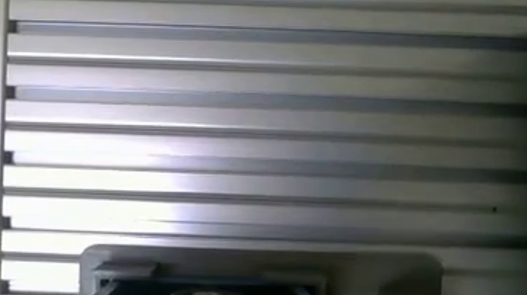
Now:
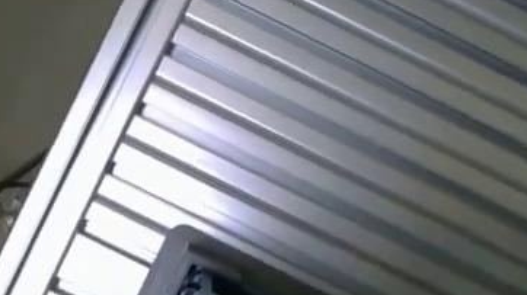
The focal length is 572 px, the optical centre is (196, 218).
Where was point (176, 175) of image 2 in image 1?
[68, 202]
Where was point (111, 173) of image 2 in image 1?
[8, 227]
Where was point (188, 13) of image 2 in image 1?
[11, 52]
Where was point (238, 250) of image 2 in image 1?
[152, 247]
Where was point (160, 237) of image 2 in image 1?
[75, 265]
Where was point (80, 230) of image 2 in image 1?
[3, 291]
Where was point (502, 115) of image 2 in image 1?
[341, 14]
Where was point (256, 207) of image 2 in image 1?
[155, 199]
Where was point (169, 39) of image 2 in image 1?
[4, 83]
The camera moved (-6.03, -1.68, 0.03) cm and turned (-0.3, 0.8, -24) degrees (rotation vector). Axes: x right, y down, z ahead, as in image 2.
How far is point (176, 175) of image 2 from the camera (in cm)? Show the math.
Match in image 1: (68, 202)
Lens distortion: small
Without the rotation = (68, 202) rotated by (0.3, -0.8, 24) degrees = (78, 147)
Disparity in x = 78 − 176 = -98 px
Pixels from centre = 78 − 196 = -118 px
Depth = (focal length × move right − pixels from centre × move ahead) / disparity = (572 × (-6.03) − (-118) × 0.03) / (-98) = (-3449.16 − (-3.54)) / (-98) = -3445.62 / (-98) = 35.2 cm
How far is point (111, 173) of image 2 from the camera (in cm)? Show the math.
Match in image 1: (8, 227)
Lens distortion: small
Without the rotation = (8, 227) rotated by (0.3, -0.8, 24) degrees = (13, 145)
Disparity in x = 13 − 111 = -98 px
Pixels from centre = 13 − 196 = -183 px
Depth = (focal length × move right − pixels from centre × move ahead) / disparity = (572 × (-6.03) − (-183) × 0.03) / (-98) = (-3449.16 − (-5.49)) / (-98) = -3443.67 / (-98) = 35.1 cm
